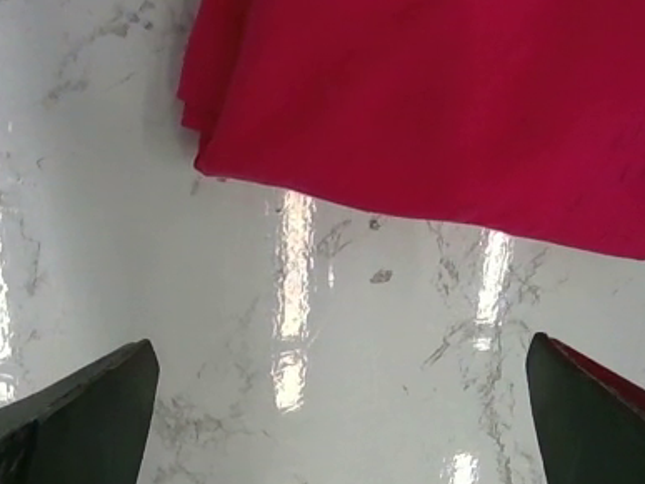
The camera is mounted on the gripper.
(1) How far back from the lens is the point at (642, 211)?
Solution: 31.3 cm
(2) How far away from the viewer does the point at (454, 376) sit?
Solution: 32.7 cm
(3) Please report the distance between the lens and the point at (97, 186).
Solution: 24.8 cm
(4) Which is nearest the camera out of the point at (32, 166) and the point at (535, 246)?
Solution: the point at (32, 166)
(5) So how far is the point at (274, 85) from the point at (319, 84)?
Solution: 1.7 cm
(6) How far into the scene is the point at (319, 84), counting from the camera?
Solution: 24.9 cm
